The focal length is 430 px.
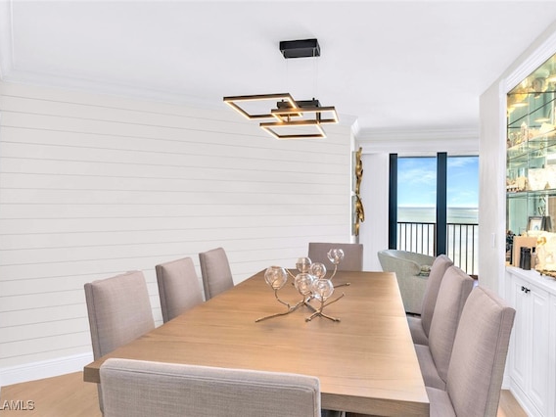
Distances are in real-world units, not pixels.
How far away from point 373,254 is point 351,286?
4.39 metres

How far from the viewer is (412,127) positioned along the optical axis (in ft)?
19.7

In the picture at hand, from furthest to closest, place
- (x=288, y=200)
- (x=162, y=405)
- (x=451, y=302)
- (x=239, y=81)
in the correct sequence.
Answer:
(x=288, y=200), (x=239, y=81), (x=451, y=302), (x=162, y=405)

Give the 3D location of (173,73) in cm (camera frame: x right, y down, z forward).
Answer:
(-87, -113, 357)

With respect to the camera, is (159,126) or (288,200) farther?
(288,200)

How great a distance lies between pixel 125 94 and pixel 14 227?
59.9 inches

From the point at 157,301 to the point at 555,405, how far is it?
3.32 meters

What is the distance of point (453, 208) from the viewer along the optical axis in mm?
8374

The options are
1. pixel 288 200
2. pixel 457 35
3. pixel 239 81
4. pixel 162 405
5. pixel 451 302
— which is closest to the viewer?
pixel 162 405

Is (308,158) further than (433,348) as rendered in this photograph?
Yes

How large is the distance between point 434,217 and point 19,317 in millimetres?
6938

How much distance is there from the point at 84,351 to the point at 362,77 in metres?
3.43

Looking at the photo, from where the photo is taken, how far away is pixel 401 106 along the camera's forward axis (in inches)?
185

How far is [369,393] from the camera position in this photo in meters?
1.19

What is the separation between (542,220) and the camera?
3.00 m

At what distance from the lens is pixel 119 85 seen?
12.8ft

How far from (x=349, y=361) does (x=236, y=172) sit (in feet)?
11.3

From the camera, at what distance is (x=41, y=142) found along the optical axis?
12.0 ft

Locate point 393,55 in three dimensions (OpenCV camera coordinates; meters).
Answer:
(0.83, -1.10, 3.05)

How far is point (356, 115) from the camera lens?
5.19m

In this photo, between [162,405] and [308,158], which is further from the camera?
[308,158]

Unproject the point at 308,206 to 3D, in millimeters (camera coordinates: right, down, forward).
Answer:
(370, -30, 5096)

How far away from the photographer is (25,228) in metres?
3.59
